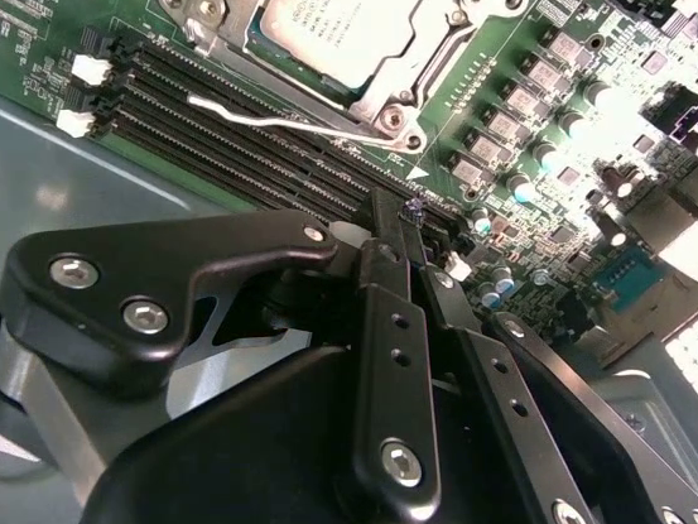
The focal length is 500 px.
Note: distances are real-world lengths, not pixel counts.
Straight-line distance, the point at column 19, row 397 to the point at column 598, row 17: one hundred eighty-four millimetres.
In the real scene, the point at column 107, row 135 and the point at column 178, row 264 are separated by one hundred twenty-five millimetres, point to point.
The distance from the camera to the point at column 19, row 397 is seventy-three millimetres.
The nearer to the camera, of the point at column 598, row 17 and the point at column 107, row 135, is the point at column 598, row 17.
